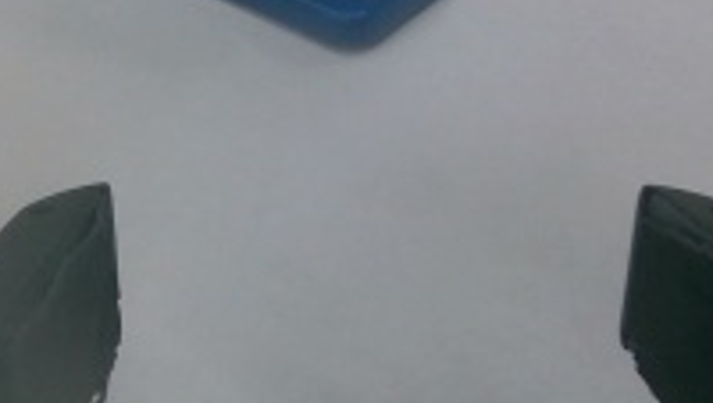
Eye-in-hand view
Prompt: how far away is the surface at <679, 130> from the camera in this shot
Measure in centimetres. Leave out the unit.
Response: 19.1

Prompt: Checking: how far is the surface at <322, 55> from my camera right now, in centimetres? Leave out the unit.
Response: 21.4

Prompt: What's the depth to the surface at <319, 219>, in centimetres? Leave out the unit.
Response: 17.6

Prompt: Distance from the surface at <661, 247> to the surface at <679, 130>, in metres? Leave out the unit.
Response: 0.110

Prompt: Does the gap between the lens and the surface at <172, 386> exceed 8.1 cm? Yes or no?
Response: Yes

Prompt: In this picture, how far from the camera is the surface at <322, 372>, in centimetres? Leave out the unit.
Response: 15.1

